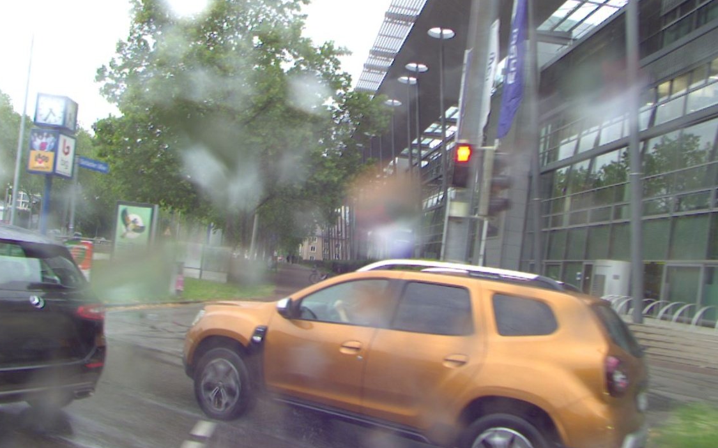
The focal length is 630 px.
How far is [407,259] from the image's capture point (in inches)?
984

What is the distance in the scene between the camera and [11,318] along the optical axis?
152 inches

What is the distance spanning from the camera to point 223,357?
5.83 meters

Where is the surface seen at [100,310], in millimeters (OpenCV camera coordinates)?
(-1876, 602, 4440)

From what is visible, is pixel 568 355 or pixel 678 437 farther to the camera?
pixel 678 437

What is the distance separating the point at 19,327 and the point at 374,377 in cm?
261

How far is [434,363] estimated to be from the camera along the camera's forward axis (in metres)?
4.82

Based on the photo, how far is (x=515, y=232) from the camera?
153 ft

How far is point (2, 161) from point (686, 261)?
6330 centimetres

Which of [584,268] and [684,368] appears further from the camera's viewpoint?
[584,268]

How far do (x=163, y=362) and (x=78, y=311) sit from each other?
13.9 feet

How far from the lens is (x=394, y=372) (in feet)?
16.2

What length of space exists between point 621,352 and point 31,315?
13.1 ft

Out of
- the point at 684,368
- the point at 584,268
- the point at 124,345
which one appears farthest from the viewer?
the point at 584,268

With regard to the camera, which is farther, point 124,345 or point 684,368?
point 684,368

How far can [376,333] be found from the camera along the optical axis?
516cm

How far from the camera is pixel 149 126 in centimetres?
2995

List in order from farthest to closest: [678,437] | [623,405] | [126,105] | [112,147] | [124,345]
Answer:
[126,105] > [112,147] > [678,437] > [124,345] > [623,405]

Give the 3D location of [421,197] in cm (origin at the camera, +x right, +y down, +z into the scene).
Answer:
(501, -201, 5159)

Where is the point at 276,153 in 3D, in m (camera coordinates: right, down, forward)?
(-3.65, -2.95, 27.69)

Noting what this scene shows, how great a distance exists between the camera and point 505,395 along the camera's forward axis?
4.47 m

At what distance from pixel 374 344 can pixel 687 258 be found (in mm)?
26751

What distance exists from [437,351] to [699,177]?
37.0 m
